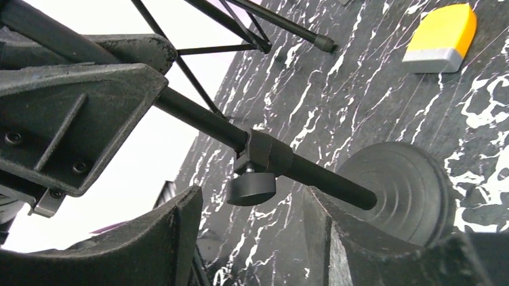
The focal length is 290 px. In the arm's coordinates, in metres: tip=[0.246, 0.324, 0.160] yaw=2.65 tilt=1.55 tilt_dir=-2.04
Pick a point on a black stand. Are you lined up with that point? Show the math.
Black stand: pixel (258, 42)
Going straight down, the gripper lands at: (256, 194)
Error right in the image ≈ -0.116 m
Error up in the image ≈ 0.387 m
Image right, in the arm's axes = (cos(yaw), sin(yaw)) = (cos(2.65), sin(2.65)) = (-0.882, 0.472)
Image up, in the arm's axes = (-sin(yaw), cos(yaw)) = (-0.472, -0.882)
Move = error right · image right + error up · image up = -0.116 · (-0.882, 0.472) + 0.387 · (-0.472, -0.882) = (-0.080, -0.396) m
Goal = tip + move = (0.246, 0.324) + (-0.080, -0.396) = (0.166, -0.072) m
Distance to move = √((-0.080)² + (-0.396)²) = 0.404 m
Lined up (within 0.02 m)? 0.404 ≥ 0.02, so no
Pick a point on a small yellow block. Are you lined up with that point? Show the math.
Small yellow block: pixel (440, 43)
Going straight down, the gripper lands at: (256, 194)
Error right in the image ≈ 0.093 m
Error up in the image ≈ 0.136 m
Image right, in the arm's axes = (cos(yaw), sin(yaw)) = (cos(2.65), sin(2.65)) = (-0.882, 0.472)
Image up, in the arm's axes = (-sin(yaw), cos(yaw)) = (-0.472, -0.882)
Move = error right · image right + error up · image up = 0.093 · (-0.882, 0.472) + 0.136 · (-0.472, -0.882) = (-0.146, -0.076) m
Goal = tip + move = (0.246, 0.324) + (-0.146, -0.076) = (0.100, 0.248) m
Distance to move = √((-0.146)² + (-0.076)²) = 0.165 m
Lined up (within 0.02 m)? 0.165 ≥ 0.02, so no
